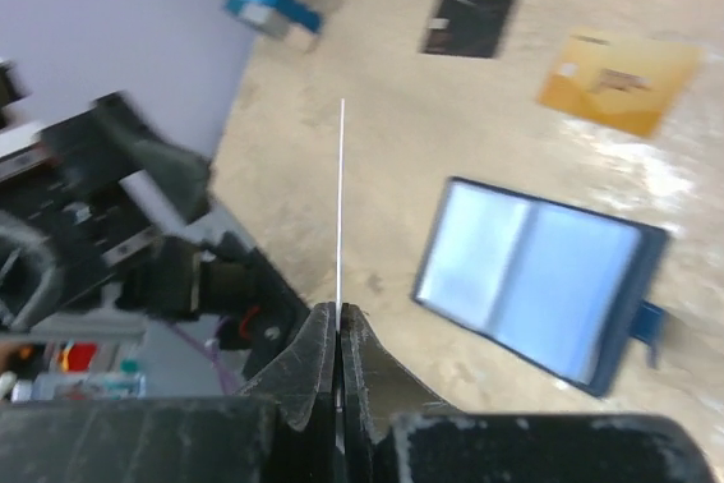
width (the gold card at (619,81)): 5 cm.
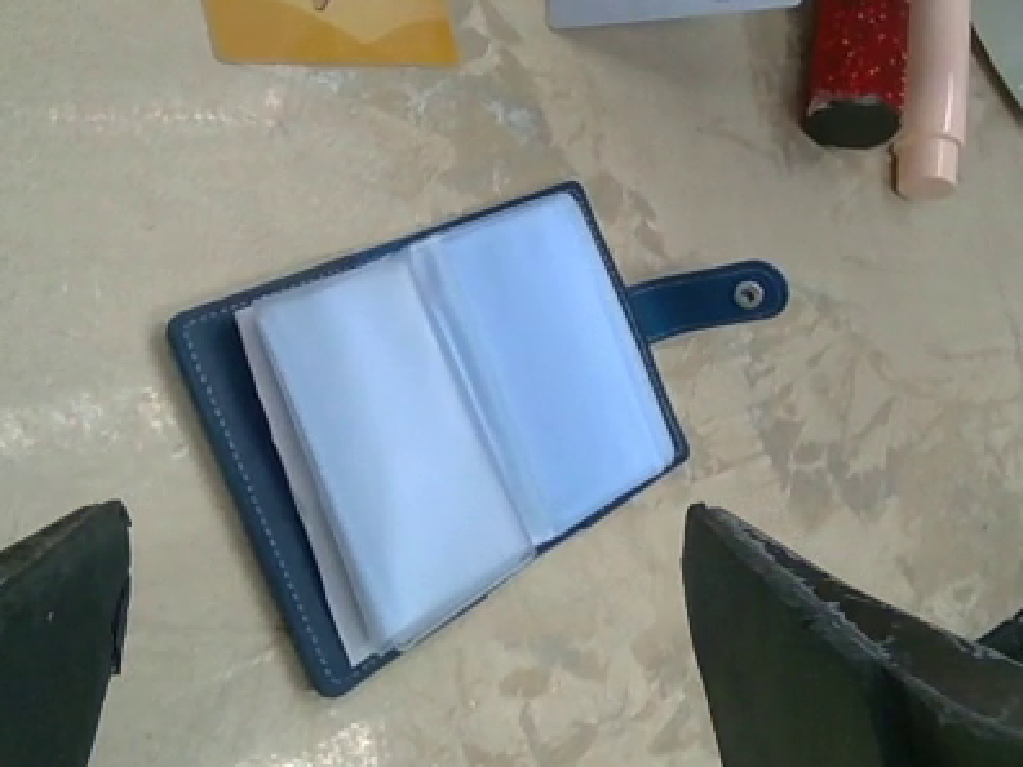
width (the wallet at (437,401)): 10 cm.
